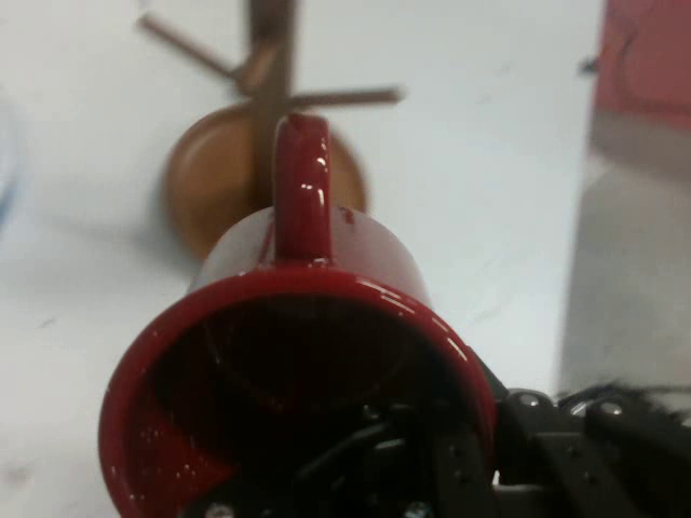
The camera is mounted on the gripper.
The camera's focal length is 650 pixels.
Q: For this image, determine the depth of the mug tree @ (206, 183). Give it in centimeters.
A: Around 46.0 cm
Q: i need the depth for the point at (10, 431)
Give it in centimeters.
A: Around 40.6 cm
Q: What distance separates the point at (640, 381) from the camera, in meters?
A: Around 1.027 m
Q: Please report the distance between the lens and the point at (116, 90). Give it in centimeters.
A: Around 49.9 cm
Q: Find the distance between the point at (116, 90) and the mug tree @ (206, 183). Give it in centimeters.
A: Around 11.4 cm
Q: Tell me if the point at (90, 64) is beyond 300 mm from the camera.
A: Yes
